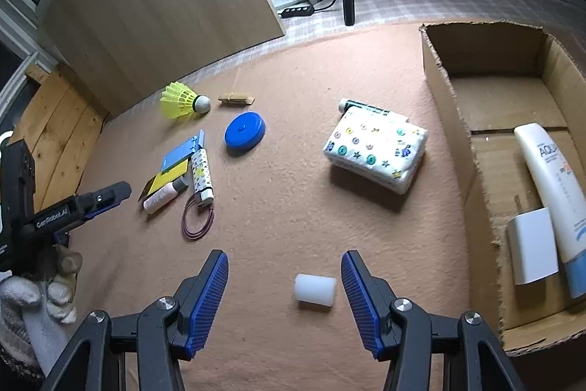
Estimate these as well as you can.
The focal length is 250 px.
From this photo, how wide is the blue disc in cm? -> 5.1
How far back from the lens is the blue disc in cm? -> 27.7
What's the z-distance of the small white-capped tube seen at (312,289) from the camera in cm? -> 17.5
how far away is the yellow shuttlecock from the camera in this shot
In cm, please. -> 34.3
